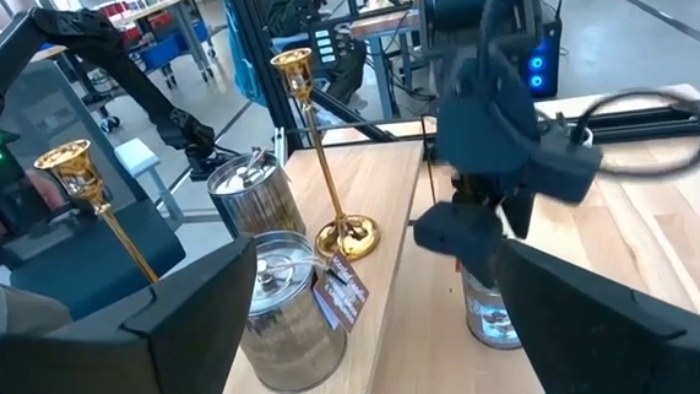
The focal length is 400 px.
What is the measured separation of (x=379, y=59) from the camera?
2005 mm

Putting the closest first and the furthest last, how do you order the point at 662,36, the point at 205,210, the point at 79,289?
the point at 79,289 → the point at 205,210 → the point at 662,36

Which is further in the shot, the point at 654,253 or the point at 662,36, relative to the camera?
the point at 662,36

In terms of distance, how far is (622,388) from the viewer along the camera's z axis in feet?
0.22

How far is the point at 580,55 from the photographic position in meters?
3.04

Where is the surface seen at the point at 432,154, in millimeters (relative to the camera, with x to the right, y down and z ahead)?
(157, -83, 765)

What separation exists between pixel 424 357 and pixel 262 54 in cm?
56.6

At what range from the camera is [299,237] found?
0.951 ft

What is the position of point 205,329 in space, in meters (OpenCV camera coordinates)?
(-0.028, 0.025, 0.076)

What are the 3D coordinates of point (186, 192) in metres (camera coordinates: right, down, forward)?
(-1.132, -0.035, 2.736)

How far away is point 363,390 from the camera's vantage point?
0.915 feet

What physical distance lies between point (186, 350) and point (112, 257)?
1.45 meters

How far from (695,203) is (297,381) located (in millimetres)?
568

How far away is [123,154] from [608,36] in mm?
3628

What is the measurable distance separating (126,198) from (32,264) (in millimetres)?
373

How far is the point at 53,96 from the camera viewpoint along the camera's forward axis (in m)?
1.28

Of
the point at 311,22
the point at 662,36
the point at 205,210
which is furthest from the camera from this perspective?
the point at 662,36

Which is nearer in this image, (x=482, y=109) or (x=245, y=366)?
(x=482, y=109)

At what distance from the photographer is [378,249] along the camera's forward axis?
39.1 centimetres

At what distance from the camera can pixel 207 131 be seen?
0.89 metres

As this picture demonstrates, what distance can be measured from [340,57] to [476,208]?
1.93 metres

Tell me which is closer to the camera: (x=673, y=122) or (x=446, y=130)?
(x=446, y=130)

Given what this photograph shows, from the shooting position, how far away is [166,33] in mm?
4626
